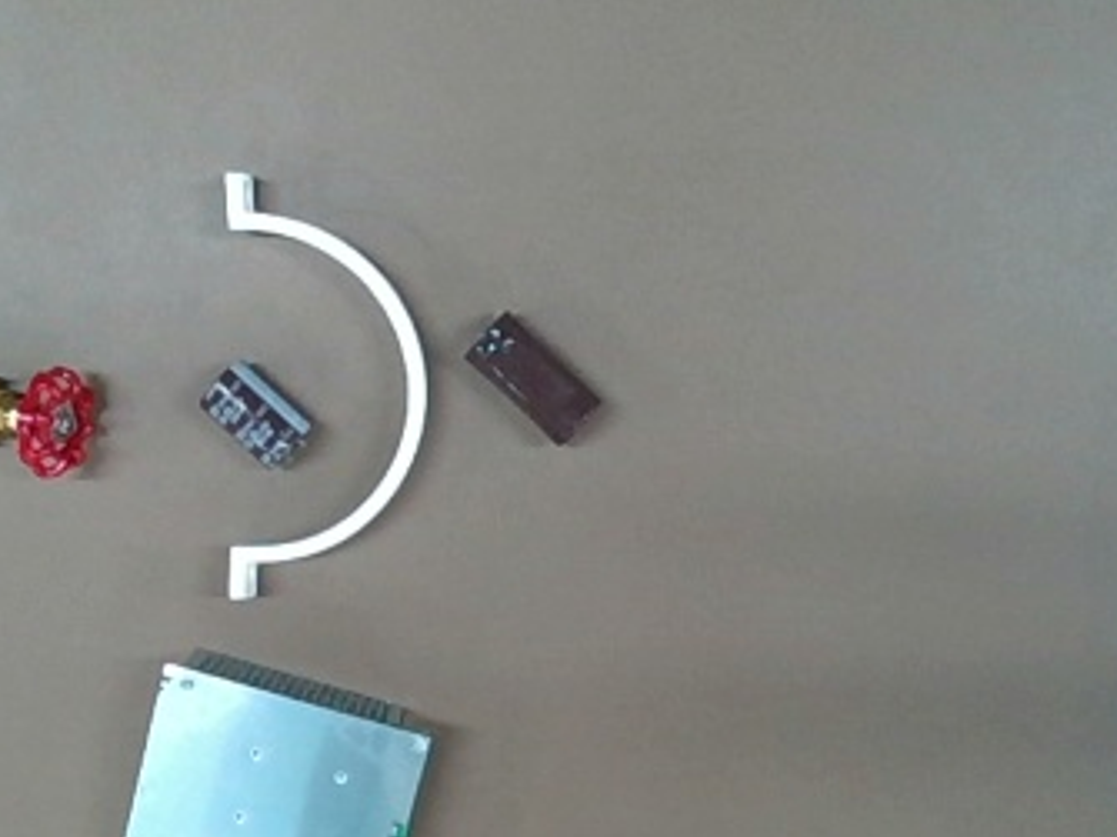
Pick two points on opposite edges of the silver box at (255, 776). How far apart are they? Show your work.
Actual size: about 12.9 cm
Edge pixels: (149, 747), (410, 820)
Size in pixels = sqrt((410 - 149)^2 + (820 - 747)^2) = 271 px
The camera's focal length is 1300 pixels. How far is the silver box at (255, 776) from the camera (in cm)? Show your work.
Depth = focal length * actual size / size in pixels = 1300 * 12.9 / 271 = 61.9 cm
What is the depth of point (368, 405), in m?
0.622
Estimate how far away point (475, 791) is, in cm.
64.9
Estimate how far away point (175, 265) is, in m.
0.617
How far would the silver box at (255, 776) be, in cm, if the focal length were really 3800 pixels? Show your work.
Depth = focal length * actual size / size in pixels = 3800 * 12.9 / 271 = 180.9 cm
